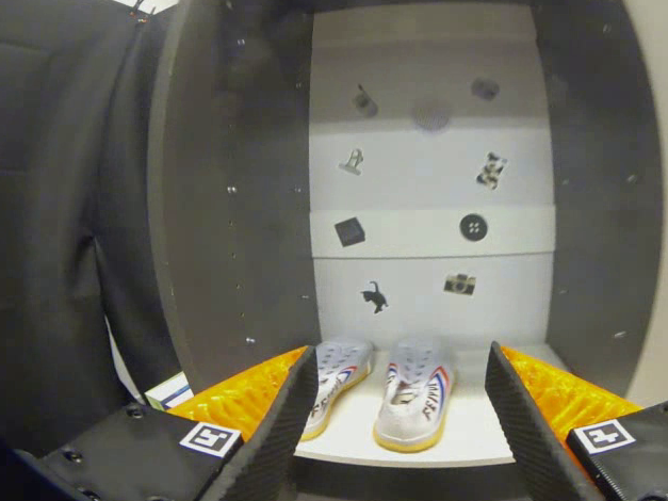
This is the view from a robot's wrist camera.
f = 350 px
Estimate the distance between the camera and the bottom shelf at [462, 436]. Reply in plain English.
The bottom shelf at [462, 436] lies at roughly 29.1 cm from the camera.
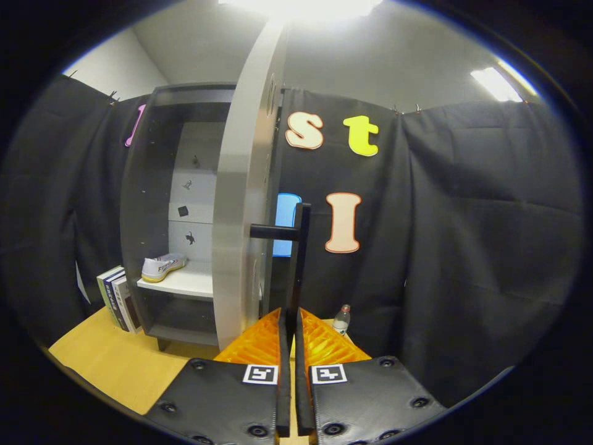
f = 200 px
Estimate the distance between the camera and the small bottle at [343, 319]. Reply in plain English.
The small bottle at [343, 319] lies at roughly 36.8 cm from the camera.
